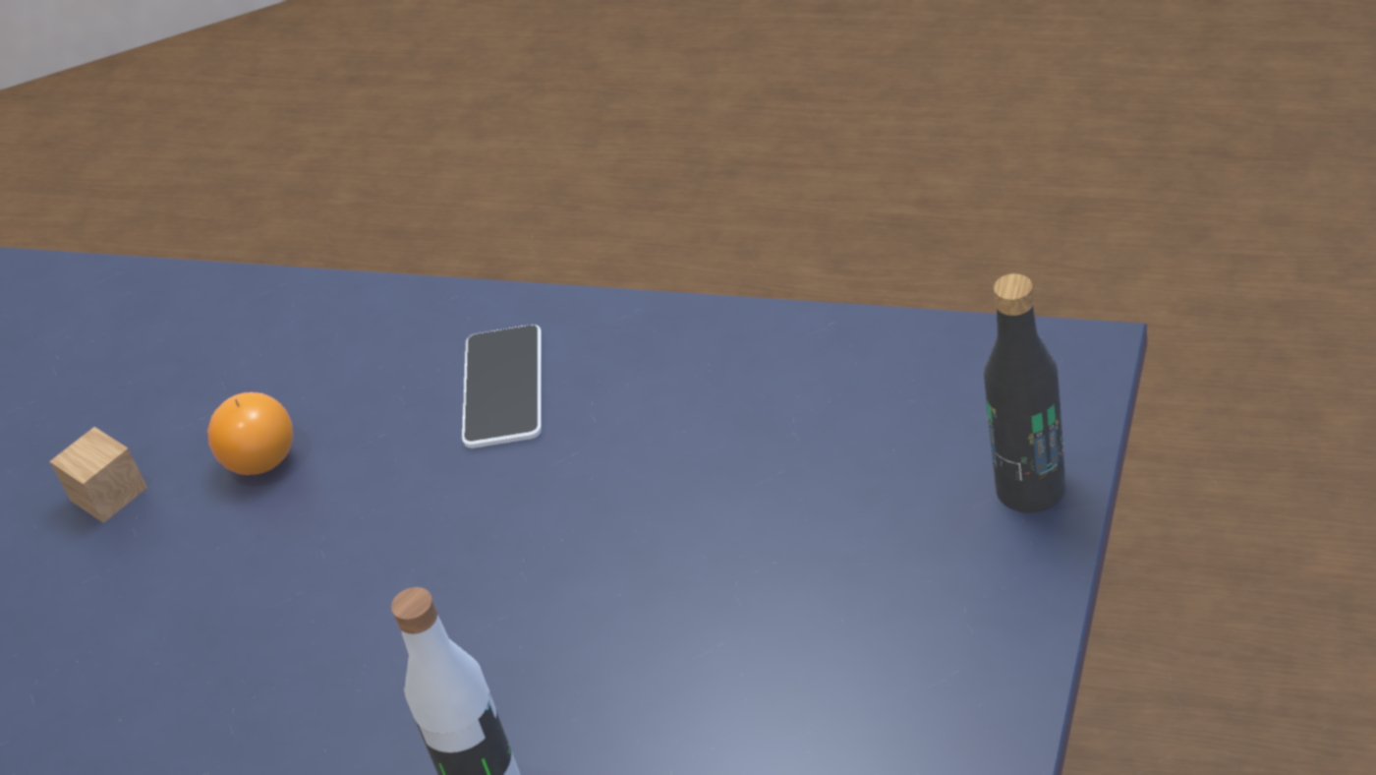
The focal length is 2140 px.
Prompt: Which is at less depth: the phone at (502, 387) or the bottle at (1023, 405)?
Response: bottle

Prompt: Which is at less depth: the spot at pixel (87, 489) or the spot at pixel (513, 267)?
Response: spot at pixel (87, 489)

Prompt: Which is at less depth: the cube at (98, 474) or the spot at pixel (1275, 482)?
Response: cube at (98, 474)

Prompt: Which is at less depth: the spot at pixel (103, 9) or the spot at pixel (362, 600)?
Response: spot at pixel (362, 600)

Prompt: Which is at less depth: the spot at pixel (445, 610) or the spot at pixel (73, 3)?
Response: spot at pixel (445, 610)

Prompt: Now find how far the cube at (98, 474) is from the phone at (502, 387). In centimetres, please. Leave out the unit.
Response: 38

